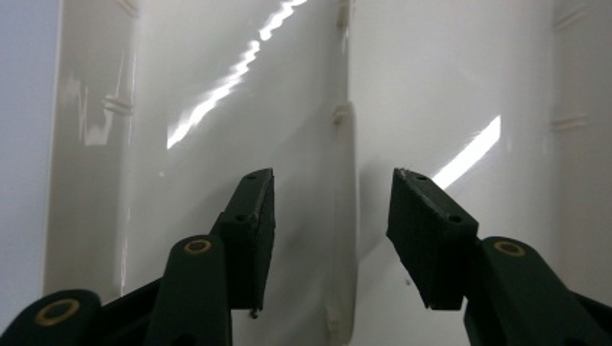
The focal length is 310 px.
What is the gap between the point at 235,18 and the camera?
0.153 metres

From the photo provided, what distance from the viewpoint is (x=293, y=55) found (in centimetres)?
15.3

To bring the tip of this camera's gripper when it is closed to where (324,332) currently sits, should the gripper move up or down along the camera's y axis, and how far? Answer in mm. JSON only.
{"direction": "down", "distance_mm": 71}

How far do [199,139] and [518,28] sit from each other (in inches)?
6.58

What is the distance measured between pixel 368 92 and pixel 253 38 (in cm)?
6.3

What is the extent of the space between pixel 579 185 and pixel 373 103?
0.104 m

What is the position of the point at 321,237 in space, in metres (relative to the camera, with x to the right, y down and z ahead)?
(0.007, 0.031, 0.154)

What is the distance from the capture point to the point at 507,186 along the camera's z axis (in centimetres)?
15.4

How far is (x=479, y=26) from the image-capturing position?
0.154 metres

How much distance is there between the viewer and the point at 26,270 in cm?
15.0

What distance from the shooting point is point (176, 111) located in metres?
0.155

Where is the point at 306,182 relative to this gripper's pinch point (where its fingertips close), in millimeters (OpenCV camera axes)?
(-9, -3, 40)

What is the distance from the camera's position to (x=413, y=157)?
0.153 m

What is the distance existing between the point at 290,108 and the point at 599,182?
0.144 m

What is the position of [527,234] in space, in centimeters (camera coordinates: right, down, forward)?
(10.9, 3.0, 15.2)

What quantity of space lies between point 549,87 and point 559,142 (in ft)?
0.091

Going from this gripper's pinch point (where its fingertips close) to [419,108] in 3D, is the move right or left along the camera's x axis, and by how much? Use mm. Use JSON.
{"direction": "right", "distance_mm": 46}

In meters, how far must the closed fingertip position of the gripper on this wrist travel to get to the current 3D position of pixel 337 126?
0.050

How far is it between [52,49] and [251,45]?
9.6 centimetres

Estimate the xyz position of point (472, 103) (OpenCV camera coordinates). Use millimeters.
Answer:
(82, -35, 154)

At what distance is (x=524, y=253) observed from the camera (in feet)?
0.223

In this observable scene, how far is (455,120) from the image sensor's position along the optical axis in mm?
154
